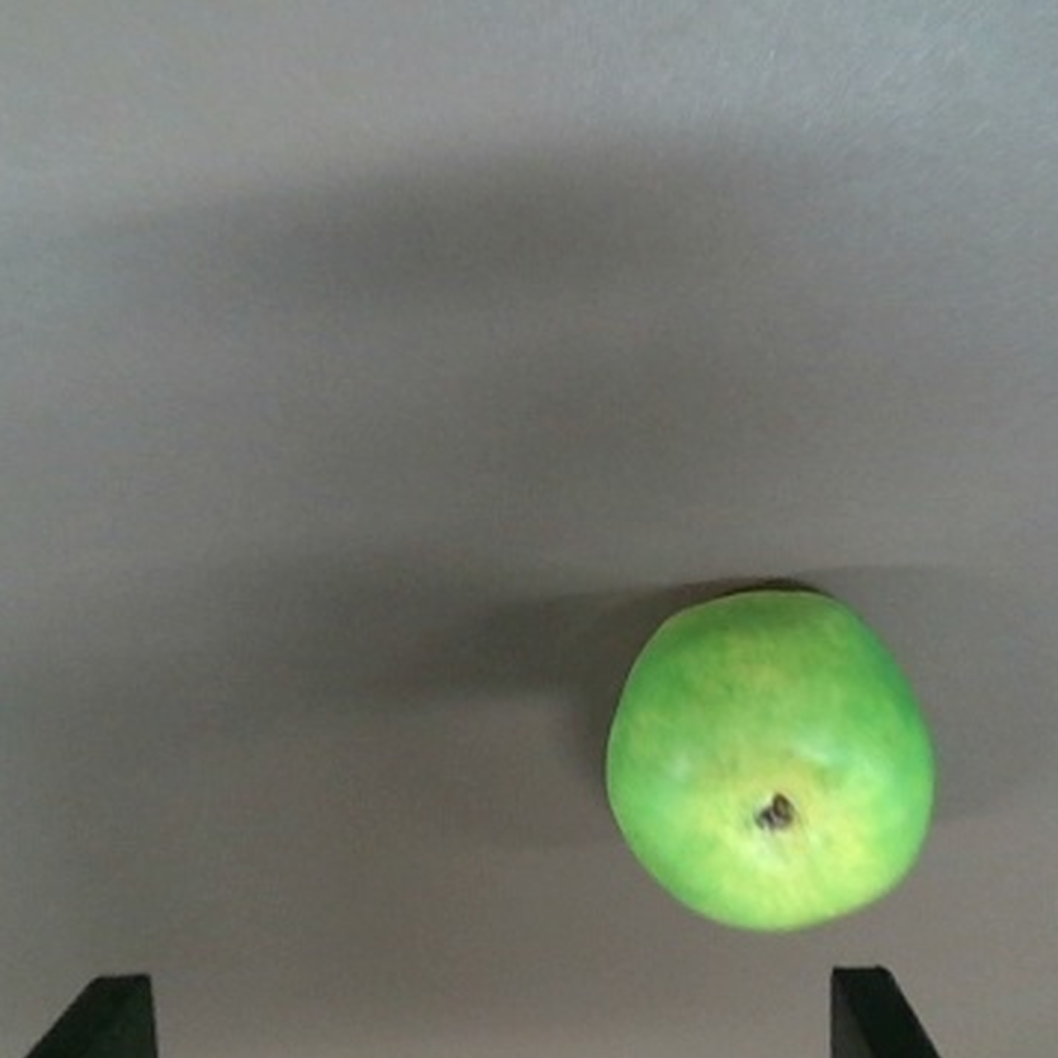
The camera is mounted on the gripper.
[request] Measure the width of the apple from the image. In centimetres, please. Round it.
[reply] 8 cm.
